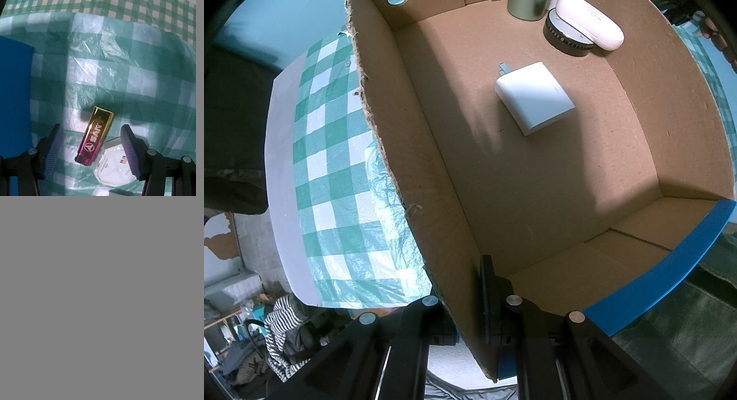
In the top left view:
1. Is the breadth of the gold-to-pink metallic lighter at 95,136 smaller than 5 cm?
yes
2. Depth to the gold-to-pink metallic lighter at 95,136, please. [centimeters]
The camera is 13.7 cm from the gold-to-pink metallic lighter at 95,136.
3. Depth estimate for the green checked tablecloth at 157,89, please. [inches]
I'd say 5.1 in.
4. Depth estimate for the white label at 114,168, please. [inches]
I'd say 5.0 in.
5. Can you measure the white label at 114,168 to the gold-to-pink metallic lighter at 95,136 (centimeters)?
About 4.5 cm apart.
